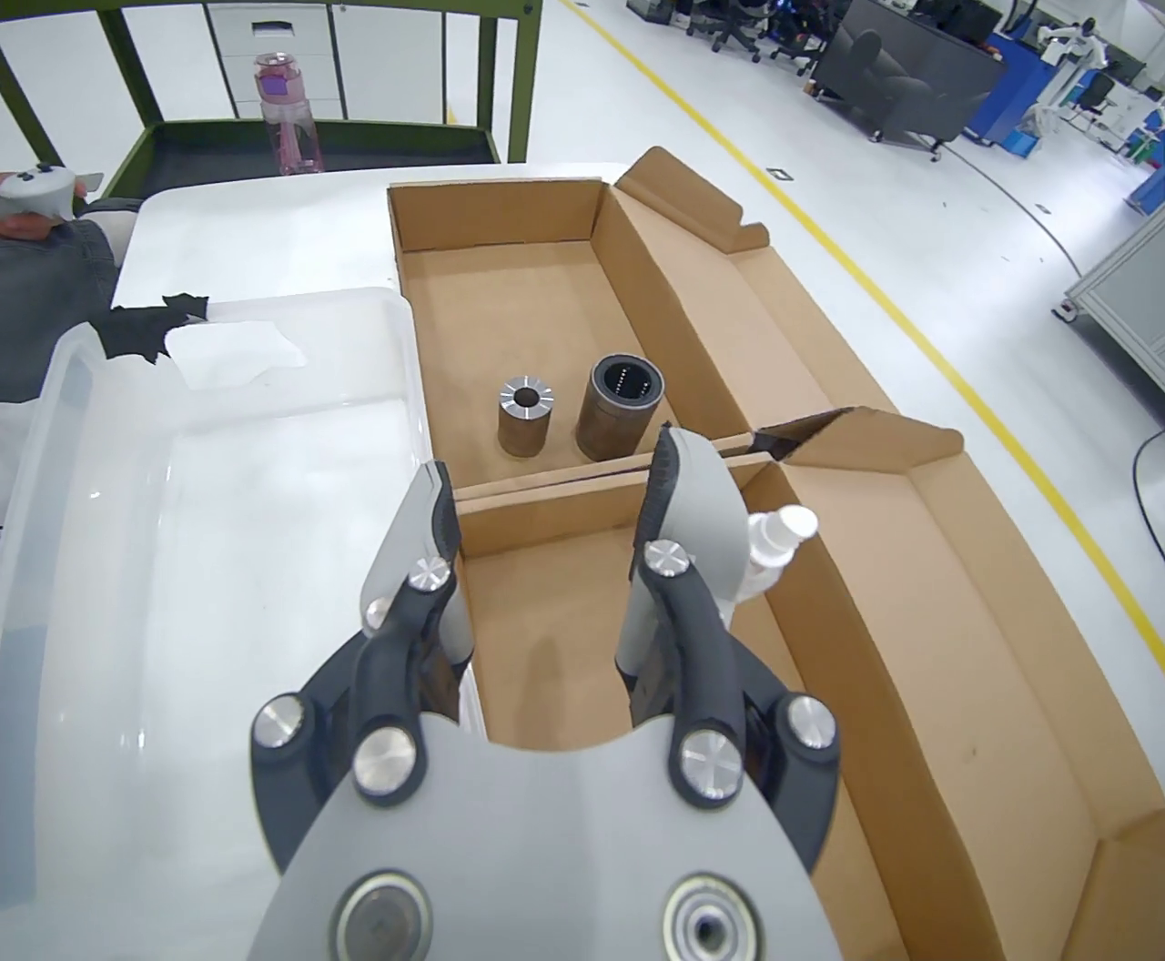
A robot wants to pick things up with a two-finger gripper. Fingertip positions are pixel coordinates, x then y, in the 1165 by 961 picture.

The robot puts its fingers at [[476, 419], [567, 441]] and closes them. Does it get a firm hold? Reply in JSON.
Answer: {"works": true}

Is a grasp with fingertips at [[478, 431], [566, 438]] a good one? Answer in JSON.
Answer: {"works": true}

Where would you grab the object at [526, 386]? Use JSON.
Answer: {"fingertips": [[485, 420], [561, 426]]}

